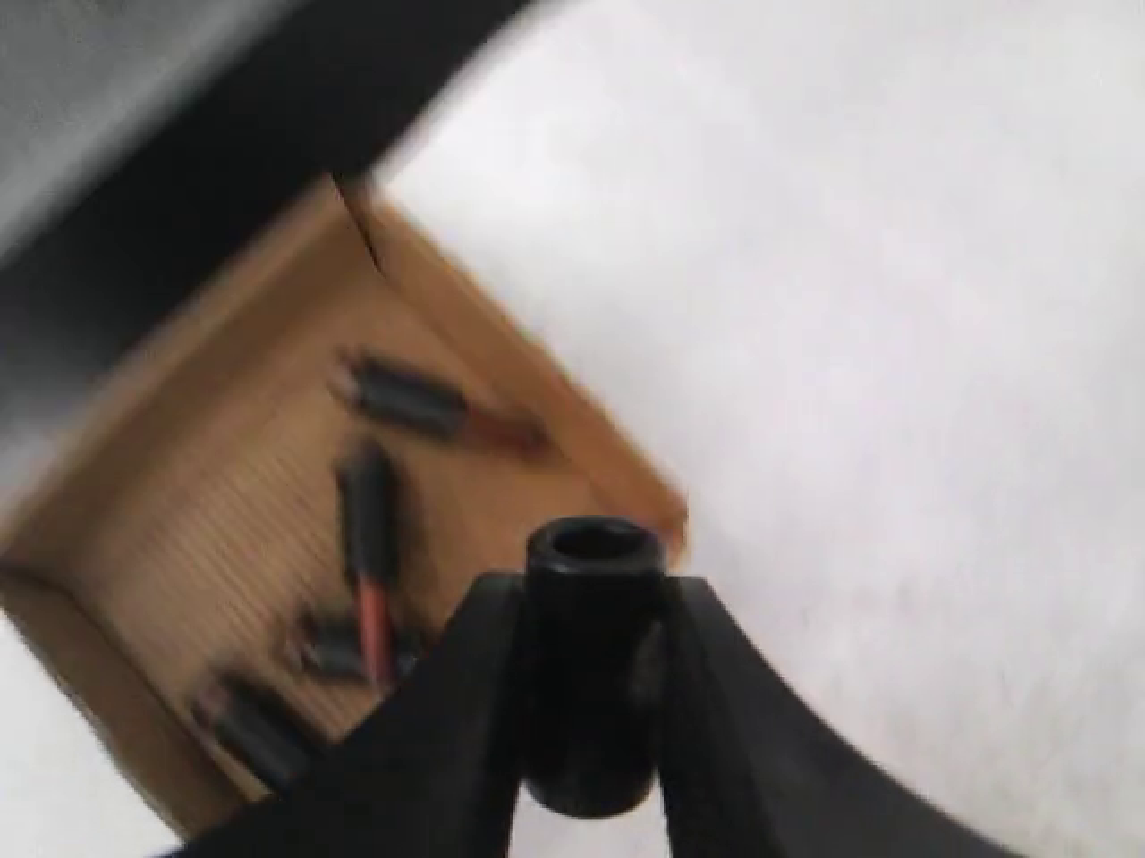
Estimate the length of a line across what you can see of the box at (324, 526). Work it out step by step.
Physical span ~ 16.9 cm
Edges: (99, 735), (526, 340)
Span in pixels = sqrt((526 - 99)**2 + (735 - 340)**2) = 582 px
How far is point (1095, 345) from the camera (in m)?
0.328
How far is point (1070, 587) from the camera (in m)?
0.311
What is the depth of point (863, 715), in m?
0.298
